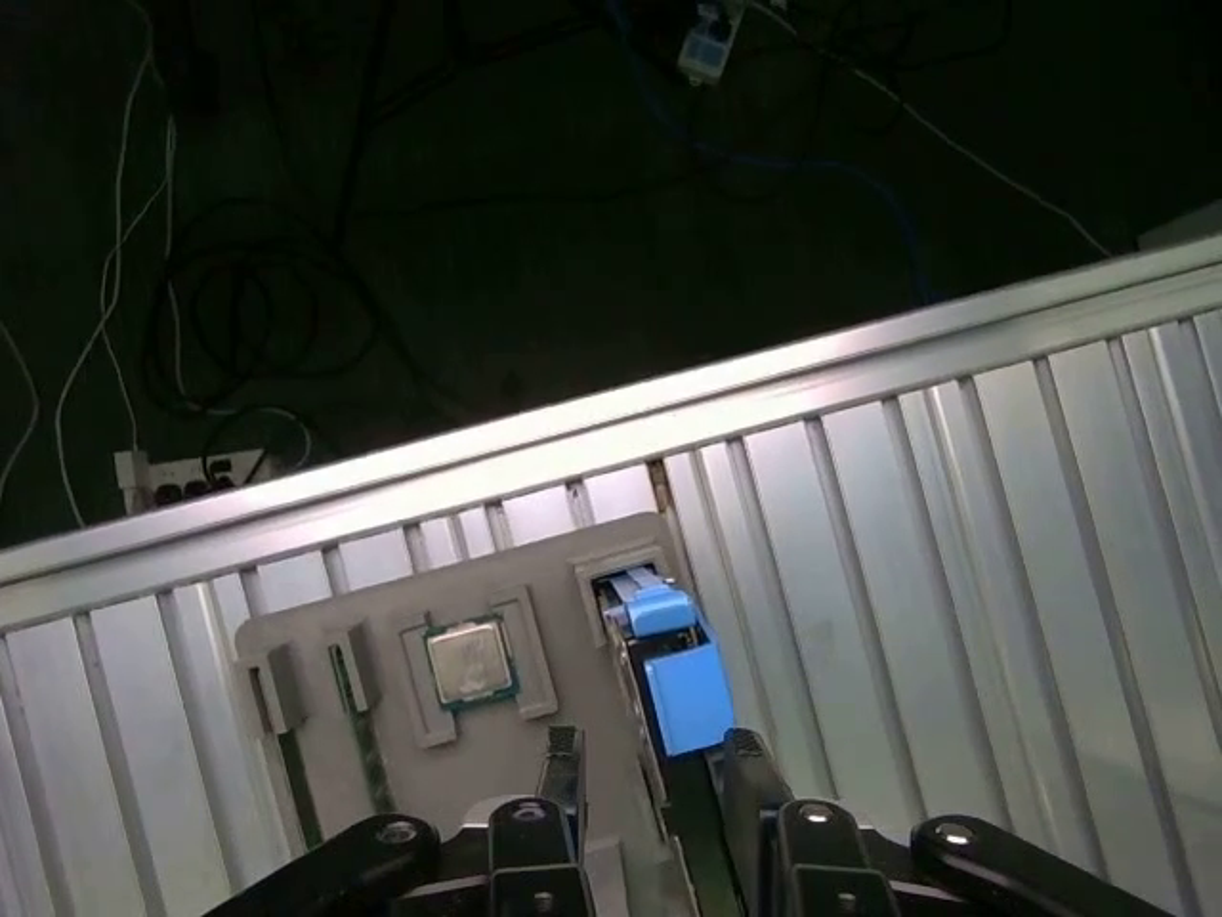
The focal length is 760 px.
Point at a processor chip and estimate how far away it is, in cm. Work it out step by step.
Position in the image: (472, 669)
Edge pixels: (462, 625), (479, 700)
Size in the image = sqrt((479 - 462)^2 + (700 - 625)^2) = 77 px
Physical size ≈ 3.4 cm
Depth = focal length * physical size / size in the image = 760 * 3.4 / 77 = 33.6 cm
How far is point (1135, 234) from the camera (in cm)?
126.4
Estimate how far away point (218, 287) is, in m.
1.184
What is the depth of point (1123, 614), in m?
0.372
